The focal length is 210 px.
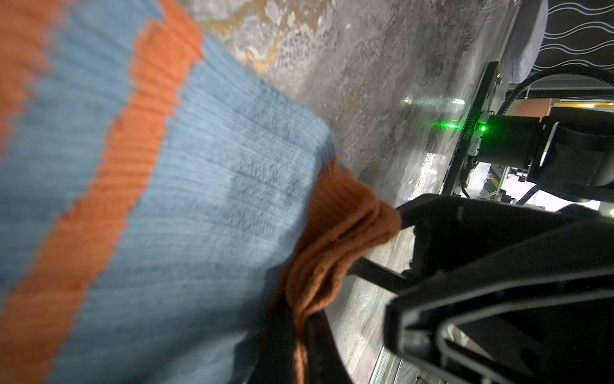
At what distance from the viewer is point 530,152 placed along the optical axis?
255 millimetres

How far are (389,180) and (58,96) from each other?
0.158 metres

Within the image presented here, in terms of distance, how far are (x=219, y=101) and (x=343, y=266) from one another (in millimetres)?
69

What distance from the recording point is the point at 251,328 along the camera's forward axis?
3.17 inches

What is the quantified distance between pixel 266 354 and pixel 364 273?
0.244 feet

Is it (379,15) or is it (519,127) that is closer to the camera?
(379,15)

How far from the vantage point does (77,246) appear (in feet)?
0.136

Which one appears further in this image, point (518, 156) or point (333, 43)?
point (518, 156)

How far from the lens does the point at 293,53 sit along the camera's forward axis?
7.1 centimetres

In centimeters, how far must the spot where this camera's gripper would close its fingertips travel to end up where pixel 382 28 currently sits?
12.6

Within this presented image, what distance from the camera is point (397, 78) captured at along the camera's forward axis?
0.127 meters

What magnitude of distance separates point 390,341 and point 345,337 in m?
0.128

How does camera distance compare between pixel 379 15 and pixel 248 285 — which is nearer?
pixel 248 285

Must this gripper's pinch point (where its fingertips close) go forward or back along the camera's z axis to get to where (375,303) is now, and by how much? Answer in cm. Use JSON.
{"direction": "forward", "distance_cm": 10.8}

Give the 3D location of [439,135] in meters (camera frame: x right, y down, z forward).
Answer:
(0.141, -0.043, 0.221)

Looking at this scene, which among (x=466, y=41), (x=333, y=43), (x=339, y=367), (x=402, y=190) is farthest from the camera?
(x=466, y=41)

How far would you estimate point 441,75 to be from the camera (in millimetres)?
180

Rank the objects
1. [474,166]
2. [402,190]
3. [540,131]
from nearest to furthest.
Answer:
[402,190]
[540,131]
[474,166]

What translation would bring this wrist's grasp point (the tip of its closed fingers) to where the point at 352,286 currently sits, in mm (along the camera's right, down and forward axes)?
(37, 20, 60)

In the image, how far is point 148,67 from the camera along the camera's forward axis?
0.041 metres

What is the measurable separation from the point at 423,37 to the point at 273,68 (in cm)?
12.5

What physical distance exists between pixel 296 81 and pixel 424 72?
12.4 centimetres

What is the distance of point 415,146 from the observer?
0.582ft

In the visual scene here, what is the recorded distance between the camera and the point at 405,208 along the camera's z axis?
0.126 meters

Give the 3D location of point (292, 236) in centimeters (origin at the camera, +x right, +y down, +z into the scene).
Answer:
(-0.4, 2.0, 8.3)

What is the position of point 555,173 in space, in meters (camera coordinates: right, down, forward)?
(0.284, -0.007, 0.240)

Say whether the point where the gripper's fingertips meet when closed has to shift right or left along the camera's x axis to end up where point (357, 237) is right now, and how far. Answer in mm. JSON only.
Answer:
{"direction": "right", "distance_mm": 23}
